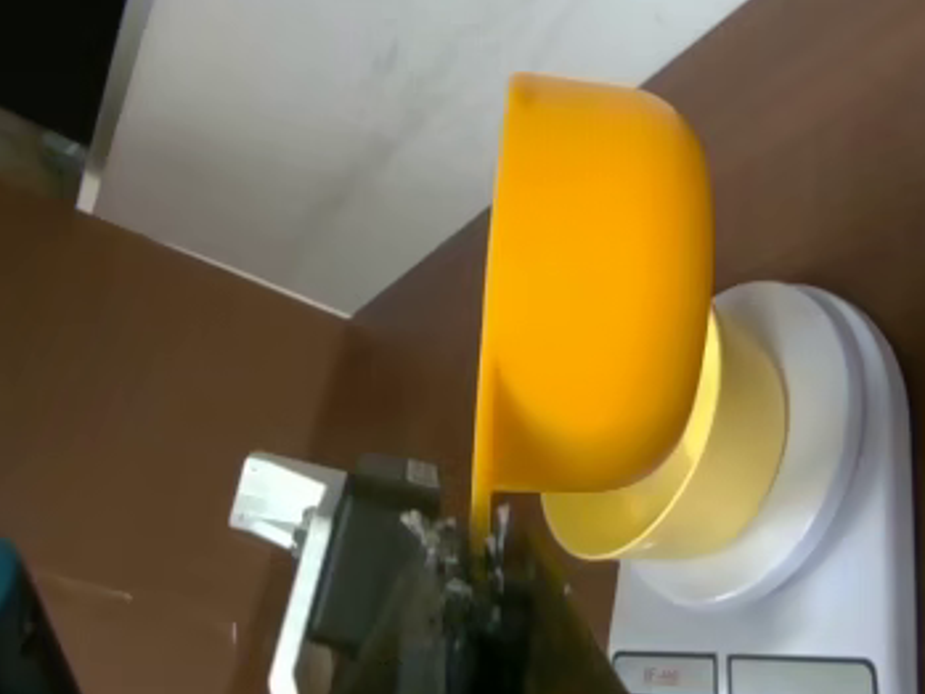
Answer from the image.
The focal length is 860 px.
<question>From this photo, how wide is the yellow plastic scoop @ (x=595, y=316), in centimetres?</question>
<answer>2.8</answer>
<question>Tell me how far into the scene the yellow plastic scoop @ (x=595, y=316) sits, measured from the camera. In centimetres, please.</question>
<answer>10.3</answer>
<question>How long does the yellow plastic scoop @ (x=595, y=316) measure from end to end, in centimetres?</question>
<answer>5.4</answer>
